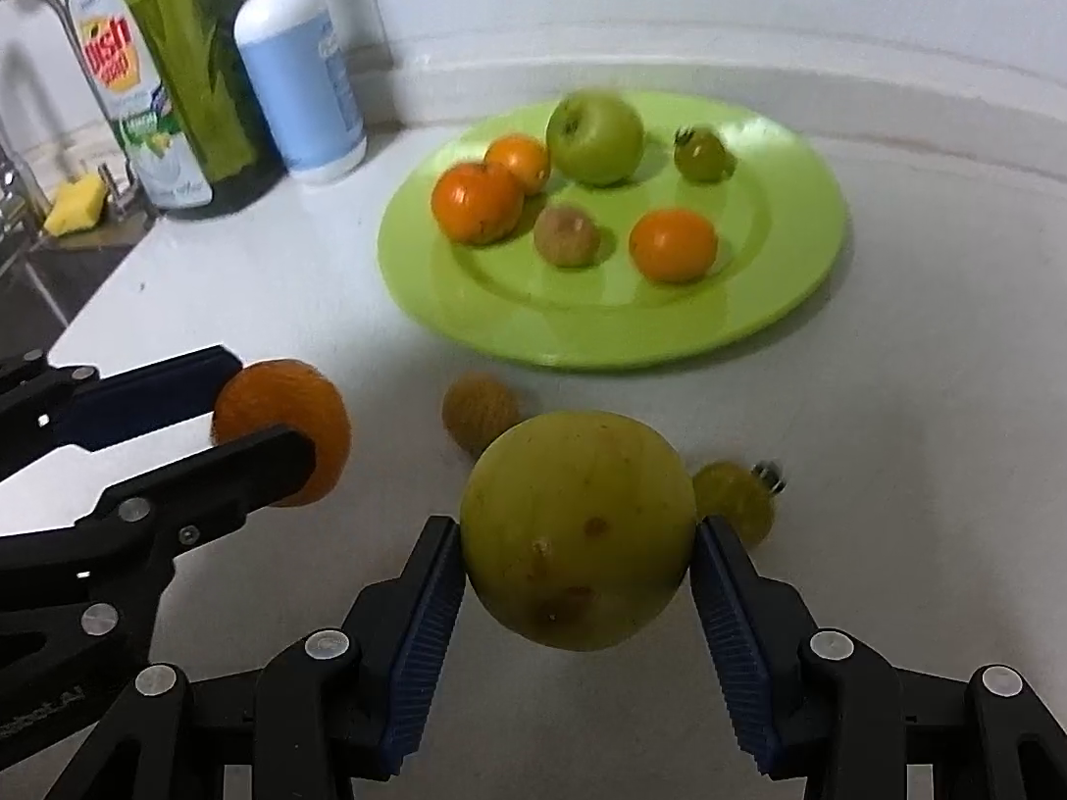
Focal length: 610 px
**Question:** Reading the objects left to right like words in a sentence, does the blue pump bottle at (x=300, y=85) come before or after the lone small orange at (x=673, y=244)?
**Answer:** before

**Question:** To move the green plate at (x=786, y=272) off the picture by the shortest route, should it be slid left or right?
**Answer:** right

**Question:** If a robot asked for the item further left, in the camera's view, chose wrongly, which did it take, the big yellow-green fruit at (x=580, y=541) or the blue pump bottle at (x=300, y=85)?
**Answer:** the big yellow-green fruit

**Question:** Pushing the small tan fruit at (x=479, y=411) away from the green dish-soap bottle at (x=163, y=66): left or right, camera view?
**Answer:** right

**Question:** Adding atmospheric haze in post, where far objects fade toward gray, which of the small yellowish-green fruit at (x=736, y=497) or the green dish-soap bottle at (x=163, y=66) would fade more toward gray?
**Answer:** the green dish-soap bottle

